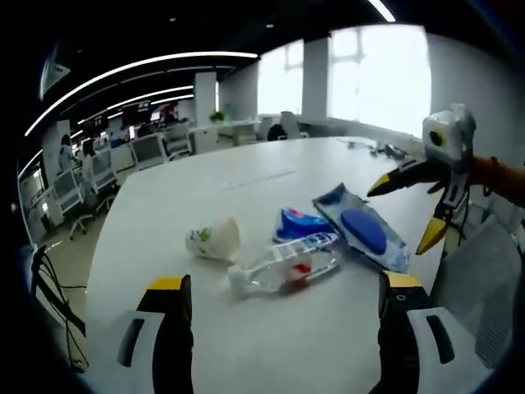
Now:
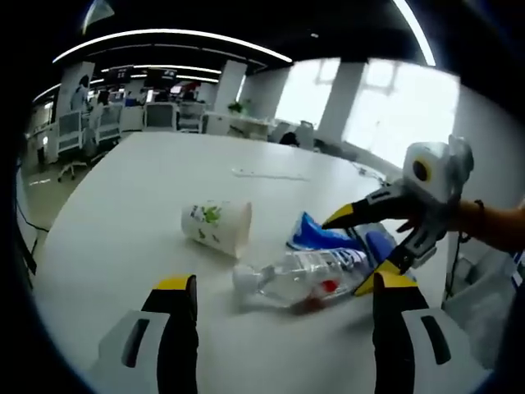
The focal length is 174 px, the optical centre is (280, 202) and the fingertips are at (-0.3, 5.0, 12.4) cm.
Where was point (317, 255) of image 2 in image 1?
[287, 246]
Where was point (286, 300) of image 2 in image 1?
[274, 286]
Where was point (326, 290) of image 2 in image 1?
[302, 273]
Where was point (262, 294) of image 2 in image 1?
[254, 284]
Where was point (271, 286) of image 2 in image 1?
[260, 276]
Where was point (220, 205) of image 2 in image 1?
[209, 225]
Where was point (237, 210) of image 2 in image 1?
[222, 226]
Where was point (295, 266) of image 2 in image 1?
[271, 259]
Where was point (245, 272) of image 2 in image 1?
[234, 271]
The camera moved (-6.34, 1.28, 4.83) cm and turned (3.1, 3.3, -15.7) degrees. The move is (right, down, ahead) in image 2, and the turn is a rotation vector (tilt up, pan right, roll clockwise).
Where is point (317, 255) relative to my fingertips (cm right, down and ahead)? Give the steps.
Match in image 1: (287, 246)
Lens distortion: small
With the camera's turn undone = (287, 246) rotated by (-3.1, -3.3, 15.7) degrees = (263, 255)
Disparity in x = 263 - 317 = -54 px
Pixels from centre = 263 - 280 = -17 px
Depth = (focal length · move right - pixels from centre · move ahead) / disparity = (174 · (-6.34) - (-17) · 4.83) / (-54) = (-1103.16 - (-82.11)) / (-54) = -1021.05 / (-54) = 18.9 cm
Right of the camera ≈ 4.1 cm
Down from the camera ≈ 6.0 cm
Offset = (right, down, depth) - fingertips = (4.1, 6.0, 18.9) - (-0.3, 5.0, 12.4) = (4.4, 1.0, 6.5) cm
Would closing now pinch that exact spot? no
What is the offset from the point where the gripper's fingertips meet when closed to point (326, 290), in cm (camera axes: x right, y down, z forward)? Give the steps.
Match in image 1: (302, 273)
Lens distortion: too large to triangulate
Estimated depth ≈ 17.3 cm
Right of the camera ≈ 5.2 cm
Down from the camera ≈ 9.9 cm
Offset = (right, down, depth) - fingertips = (5.2, 9.9, 17.3) - (-0.3, 5.0, 12.4) = (5.5, 4.9, 4.9) cm
Would closing now pinch that exact spot? no
